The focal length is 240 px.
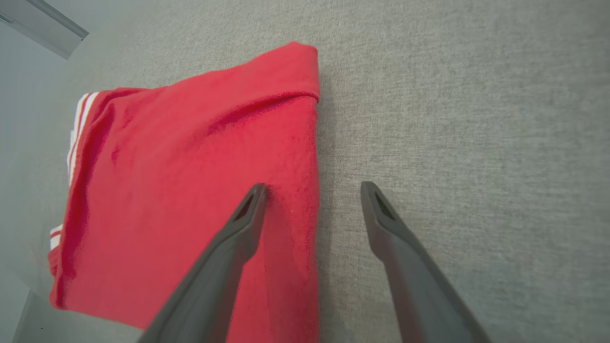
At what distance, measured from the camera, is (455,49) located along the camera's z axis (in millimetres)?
121

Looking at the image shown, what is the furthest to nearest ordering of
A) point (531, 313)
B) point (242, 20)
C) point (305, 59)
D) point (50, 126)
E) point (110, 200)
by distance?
point (50, 126) → point (242, 20) → point (110, 200) → point (305, 59) → point (531, 313)

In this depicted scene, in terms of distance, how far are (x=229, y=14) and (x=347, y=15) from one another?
0.393 feet

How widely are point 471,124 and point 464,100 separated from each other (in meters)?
0.013

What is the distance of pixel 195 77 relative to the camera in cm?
15.8

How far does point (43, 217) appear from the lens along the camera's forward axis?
257 mm

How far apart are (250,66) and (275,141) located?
0.052 metres

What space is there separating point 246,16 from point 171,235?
18.5cm

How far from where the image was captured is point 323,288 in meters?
0.115

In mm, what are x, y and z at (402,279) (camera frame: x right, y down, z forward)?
(28, 31, 66)

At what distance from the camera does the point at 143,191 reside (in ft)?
0.470

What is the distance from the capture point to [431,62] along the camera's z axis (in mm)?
124

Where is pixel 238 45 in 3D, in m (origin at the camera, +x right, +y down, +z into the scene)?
(-0.054, -0.101, 0.189)

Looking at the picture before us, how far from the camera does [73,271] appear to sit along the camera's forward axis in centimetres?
17.1

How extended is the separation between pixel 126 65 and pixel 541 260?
389mm

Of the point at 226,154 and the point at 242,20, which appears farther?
the point at 242,20

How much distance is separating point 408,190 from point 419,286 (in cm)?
5.5

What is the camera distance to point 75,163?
170 millimetres

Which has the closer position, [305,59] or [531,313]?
[531,313]

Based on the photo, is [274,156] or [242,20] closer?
[274,156]

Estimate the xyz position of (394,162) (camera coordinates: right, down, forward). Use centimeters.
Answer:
(4.4, -0.4, 11.6)

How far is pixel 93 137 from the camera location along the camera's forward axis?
0.171 meters

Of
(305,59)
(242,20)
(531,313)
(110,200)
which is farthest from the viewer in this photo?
(242,20)
